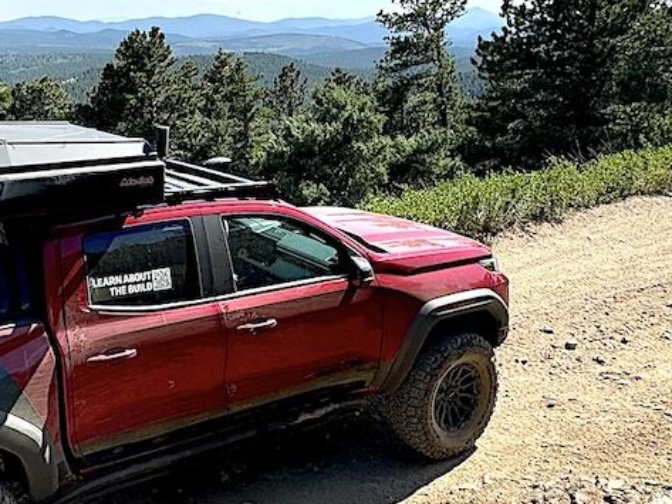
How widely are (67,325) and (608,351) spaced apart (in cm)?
506

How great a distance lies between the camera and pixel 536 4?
93.1 ft

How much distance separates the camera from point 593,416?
6079 millimetres

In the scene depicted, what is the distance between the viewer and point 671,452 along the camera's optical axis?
18.4ft

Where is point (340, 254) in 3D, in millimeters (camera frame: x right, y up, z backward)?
(-2, -18, -4853)

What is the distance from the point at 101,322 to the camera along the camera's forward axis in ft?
12.4

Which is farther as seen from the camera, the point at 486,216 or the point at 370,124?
the point at 370,124

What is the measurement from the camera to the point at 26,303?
3.57m

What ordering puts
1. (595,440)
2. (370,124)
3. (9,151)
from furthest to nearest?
(370,124) → (595,440) → (9,151)

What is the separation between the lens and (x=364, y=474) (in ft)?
17.0

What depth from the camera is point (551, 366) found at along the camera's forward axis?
695cm

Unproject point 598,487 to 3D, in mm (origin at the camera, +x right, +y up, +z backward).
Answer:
(1517, -1416, -5144)

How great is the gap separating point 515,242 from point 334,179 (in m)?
17.0

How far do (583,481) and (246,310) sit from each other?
94.2 inches

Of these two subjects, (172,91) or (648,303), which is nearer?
(648,303)

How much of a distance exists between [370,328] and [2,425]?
2299mm

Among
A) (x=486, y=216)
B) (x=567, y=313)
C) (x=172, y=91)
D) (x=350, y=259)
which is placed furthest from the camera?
(x=172, y=91)

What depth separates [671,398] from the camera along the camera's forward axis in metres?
6.42

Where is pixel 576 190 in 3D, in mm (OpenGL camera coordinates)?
(3304, 866, -12332)

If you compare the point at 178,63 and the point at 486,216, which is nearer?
the point at 486,216

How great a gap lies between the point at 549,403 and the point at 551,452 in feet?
2.48

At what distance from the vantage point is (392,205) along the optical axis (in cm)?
1220

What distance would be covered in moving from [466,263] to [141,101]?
36.7m
